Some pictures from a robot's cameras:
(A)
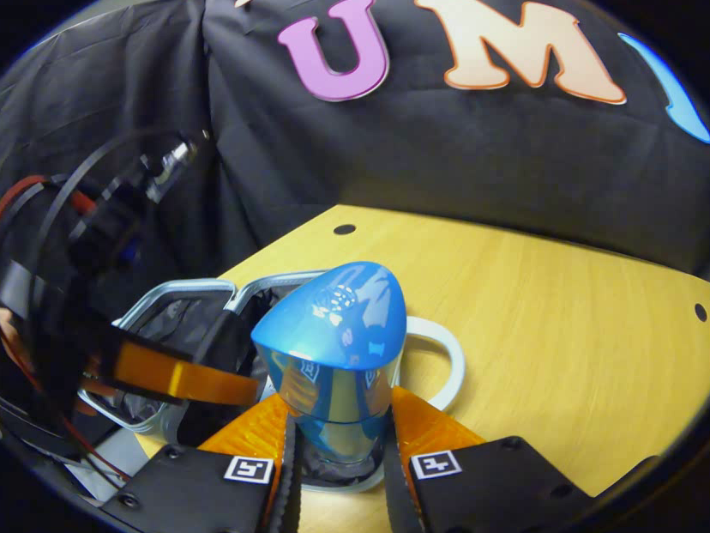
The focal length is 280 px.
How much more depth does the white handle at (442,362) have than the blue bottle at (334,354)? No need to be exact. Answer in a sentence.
It's 24 centimetres farther away.
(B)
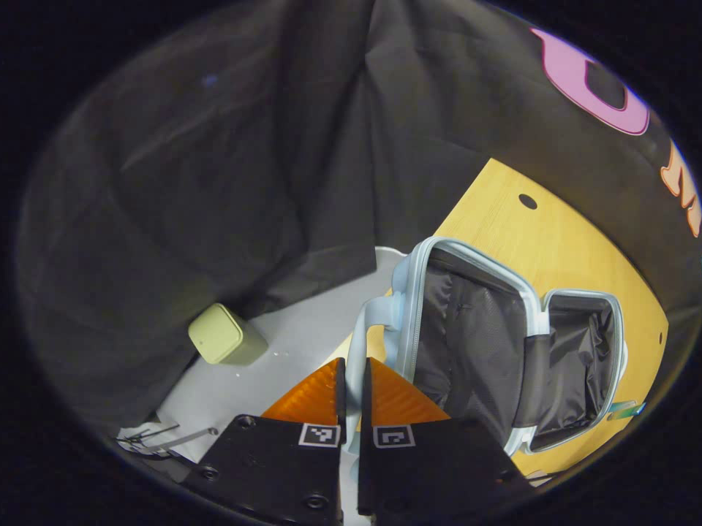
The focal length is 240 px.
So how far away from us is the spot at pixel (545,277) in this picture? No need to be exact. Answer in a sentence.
The spot at pixel (545,277) sits about 33 centimetres away.
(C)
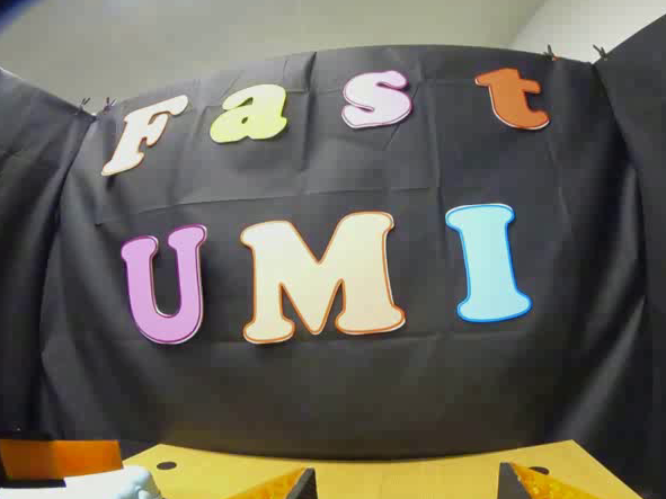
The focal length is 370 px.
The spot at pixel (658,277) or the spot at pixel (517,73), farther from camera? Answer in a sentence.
The spot at pixel (517,73) is more distant.
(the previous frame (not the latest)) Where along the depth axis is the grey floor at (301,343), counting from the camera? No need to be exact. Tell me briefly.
Roughly 88 centimetres.
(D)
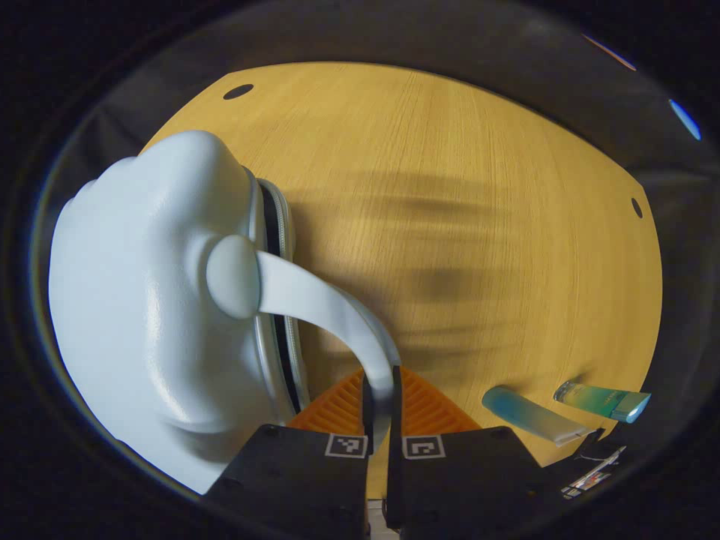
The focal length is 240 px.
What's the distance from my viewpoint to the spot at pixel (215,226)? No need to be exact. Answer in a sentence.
It's about 9 centimetres away.
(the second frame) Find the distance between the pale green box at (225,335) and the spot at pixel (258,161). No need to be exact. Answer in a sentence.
It's about 56 centimetres.
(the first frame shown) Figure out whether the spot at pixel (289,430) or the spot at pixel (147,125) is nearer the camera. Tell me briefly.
the spot at pixel (289,430)
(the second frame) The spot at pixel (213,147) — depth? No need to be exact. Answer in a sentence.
I'd say 30 centimetres.
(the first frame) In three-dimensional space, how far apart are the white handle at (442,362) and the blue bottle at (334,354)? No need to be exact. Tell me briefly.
Just about 28 centimetres.
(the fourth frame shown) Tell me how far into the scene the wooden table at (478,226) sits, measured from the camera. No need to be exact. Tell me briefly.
Maybe 23 centimetres.
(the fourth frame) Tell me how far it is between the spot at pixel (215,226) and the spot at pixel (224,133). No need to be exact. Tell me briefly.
30 centimetres or so.
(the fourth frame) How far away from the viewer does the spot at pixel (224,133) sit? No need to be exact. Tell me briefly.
Somewhere near 26 centimetres.
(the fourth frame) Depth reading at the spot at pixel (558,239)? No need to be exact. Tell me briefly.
About 23 centimetres.
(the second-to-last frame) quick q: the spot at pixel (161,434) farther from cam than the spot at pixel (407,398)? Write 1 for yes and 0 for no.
1
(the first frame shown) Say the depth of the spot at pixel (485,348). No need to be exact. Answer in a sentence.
It's 30 centimetres away.
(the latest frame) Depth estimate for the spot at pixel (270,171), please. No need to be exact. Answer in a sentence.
It's roughly 24 centimetres from the lens.
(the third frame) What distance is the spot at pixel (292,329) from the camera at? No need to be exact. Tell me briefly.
77 centimetres or so.
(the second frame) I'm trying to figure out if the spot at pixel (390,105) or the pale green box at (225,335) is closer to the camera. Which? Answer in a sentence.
It looks like the spot at pixel (390,105) is nearer.
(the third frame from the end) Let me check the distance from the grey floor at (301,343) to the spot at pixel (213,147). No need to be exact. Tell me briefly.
Looks like 83 centimetres.
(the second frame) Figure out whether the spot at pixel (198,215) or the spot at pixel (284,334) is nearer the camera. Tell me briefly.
The spot at pixel (198,215), I think.
